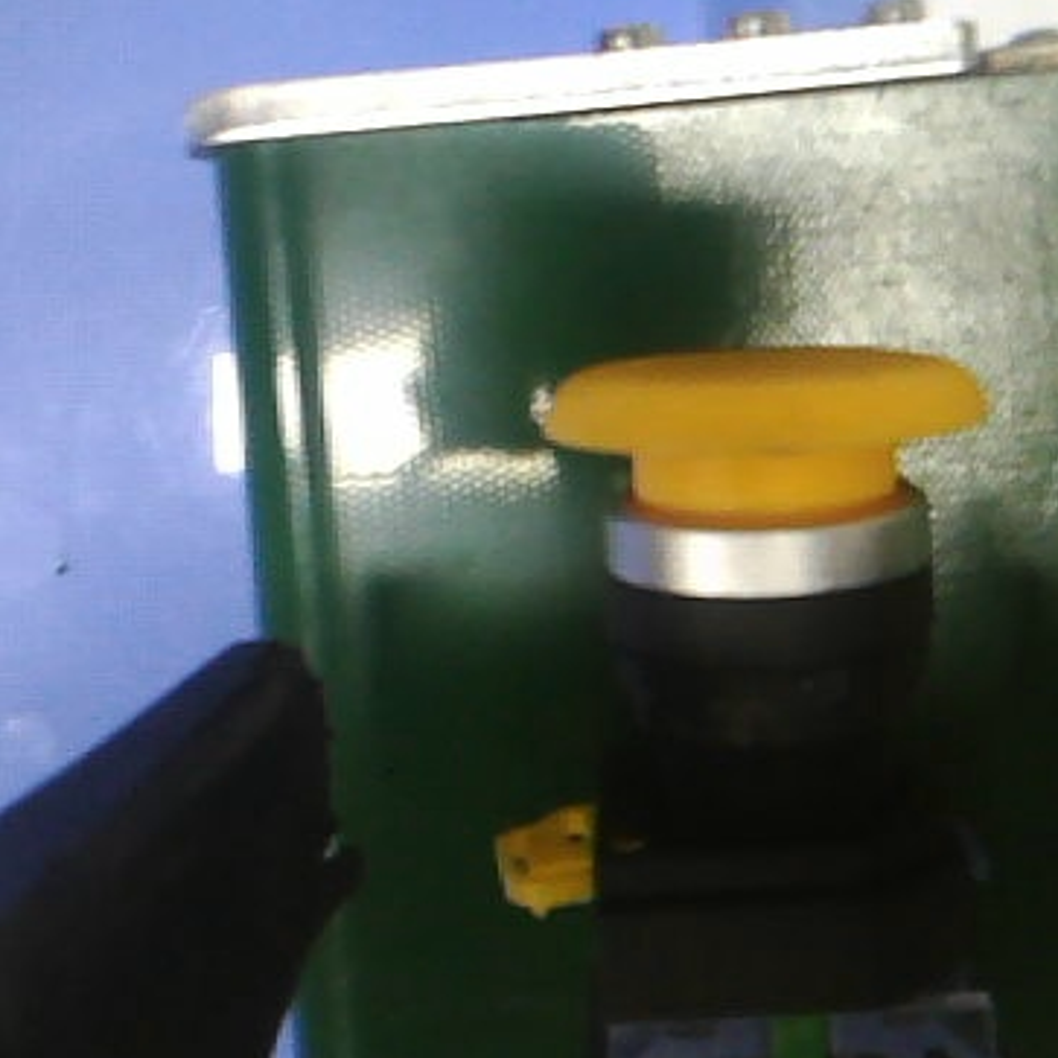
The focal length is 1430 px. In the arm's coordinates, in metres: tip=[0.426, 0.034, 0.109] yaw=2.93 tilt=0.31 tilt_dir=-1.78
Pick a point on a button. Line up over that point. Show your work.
Button: pixel (770, 639)
Spot straight below the gripper: (693, 811)
Offset right in the picture ≈ 0.005 m
Offset up in the picture ≈ 0.015 m
Picture right, in the arm's axes = (cos(yaw), sin(yaw)) = (cos(2.93), sin(2.93)) = (-0.978, 0.210)
Picture up, in the arm's axes = (-sin(yaw), cos(yaw)) = (-0.210, -0.978)
Move = offset right * picture right + offset up * picture up = 0.005 * (-0.978, 0.210) + 0.015 * (-0.210, -0.978) = (-0.008, -0.014) m
New position = tip + move = (0.426, 0.034) + (-0.008, -0.014) = (0.418, 0.020) m
Length of the move = sqrt((-0.008)^2 + (-0.014)^2) = 0.016 m
Lined up before moving (within 0.02 m)? 0.016 < 0.02, so yes
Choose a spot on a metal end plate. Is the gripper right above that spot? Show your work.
Metal end plate: pixel (584, 80)
Spot straight below the gripper: (693, 811)
Offset right in the picture ≈ -0.012 m
Offset up in the picture ≈ 0.061 m
Picture right, in the arm's axes = (cos(yaw), sin(yaw)) = (cos(2.93), sin(2.93)) = (-0.978, 0.210)
Picture up, in the arm's axes = (-sin(yaw), cos(yaw)) = (-0.210, -0.978)
Move = offset right * picture right + offset up * picture up = -0.012 * (-0.978, 0.210) + 0.061 * (-0.210, -0.978) = (-0.001, -0.062) m
New position = tip + move = (0.426, 0.034) + (-0.001, -0.062) = (0.425, -0.028) m
Length of the move = sqrt((-0.001)^2 + (-0.062)^2) = 0.062 m
Lined up (within 0.02 m)? 0.062 >= 0.02, so no
